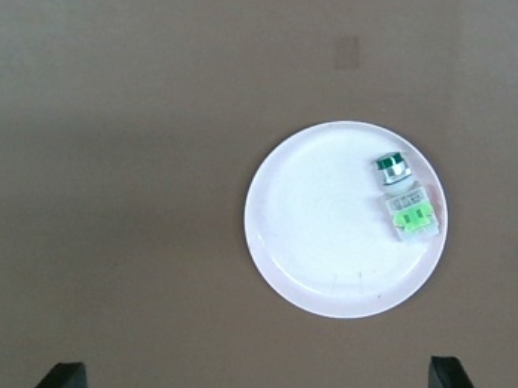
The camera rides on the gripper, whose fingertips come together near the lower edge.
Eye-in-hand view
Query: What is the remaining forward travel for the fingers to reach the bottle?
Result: Approx. 34.5 cm
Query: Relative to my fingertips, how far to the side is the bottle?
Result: Right 10.8 cm
